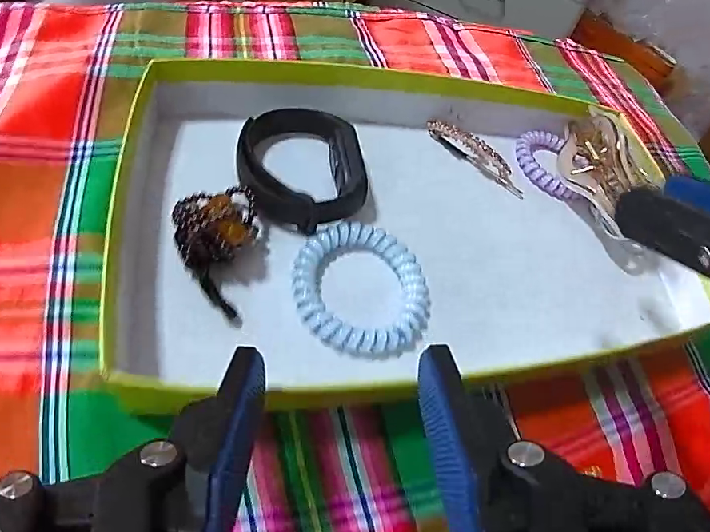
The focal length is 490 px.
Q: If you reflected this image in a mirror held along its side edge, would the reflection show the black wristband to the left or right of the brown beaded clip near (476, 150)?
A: right
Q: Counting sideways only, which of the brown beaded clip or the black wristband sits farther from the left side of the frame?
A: the brown beaded clip
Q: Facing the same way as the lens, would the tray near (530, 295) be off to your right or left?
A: right
